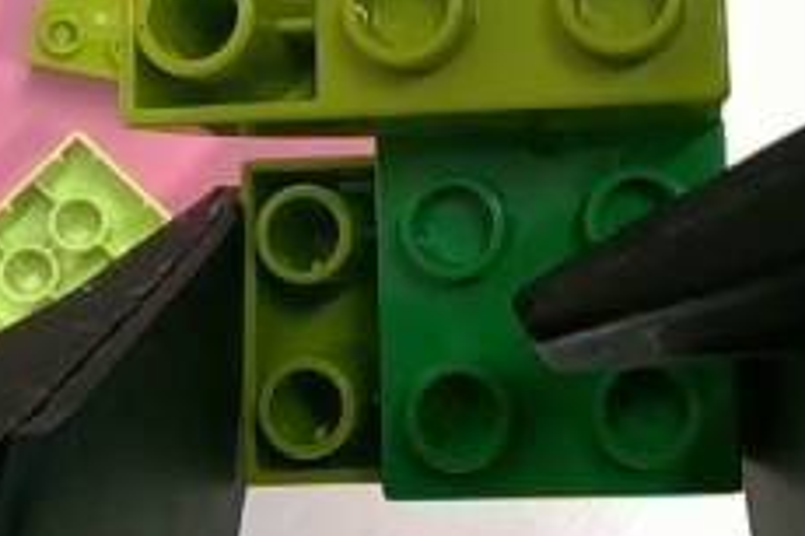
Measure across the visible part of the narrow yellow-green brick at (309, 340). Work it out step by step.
Physical span ≈ 3.0 cm
Endpoints: (309, 159), (309, 481)
Span in pixels = 481 - 159 = 322 px
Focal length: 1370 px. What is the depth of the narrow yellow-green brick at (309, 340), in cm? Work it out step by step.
Distance = focal length * physical span / span in pixels = 1370 * 3.0 / 322 = 12.8 cm
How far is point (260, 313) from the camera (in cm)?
13.2
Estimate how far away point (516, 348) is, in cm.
12.0
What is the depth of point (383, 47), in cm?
10.4
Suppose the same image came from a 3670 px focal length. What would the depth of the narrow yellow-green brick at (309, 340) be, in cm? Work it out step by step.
Distance = focal length * physical span / span in pixels = 3670 * 3.0 / 322 = 34.2 cm
